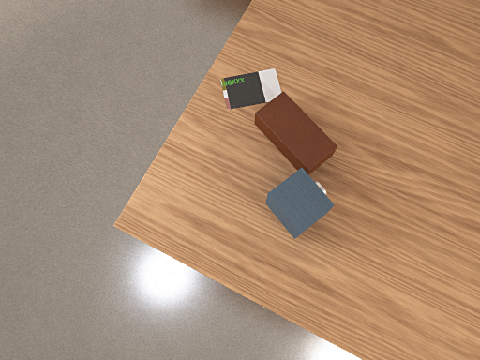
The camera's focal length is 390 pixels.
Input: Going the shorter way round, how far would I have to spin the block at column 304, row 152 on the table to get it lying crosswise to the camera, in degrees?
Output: 50°
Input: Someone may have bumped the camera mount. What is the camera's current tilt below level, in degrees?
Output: 73°
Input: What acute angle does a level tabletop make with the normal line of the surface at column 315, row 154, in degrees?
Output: 90°
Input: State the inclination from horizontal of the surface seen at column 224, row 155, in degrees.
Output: 0°
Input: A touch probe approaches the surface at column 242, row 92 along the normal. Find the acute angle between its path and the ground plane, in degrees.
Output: 90°
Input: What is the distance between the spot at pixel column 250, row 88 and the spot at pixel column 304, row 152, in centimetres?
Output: 14 cm
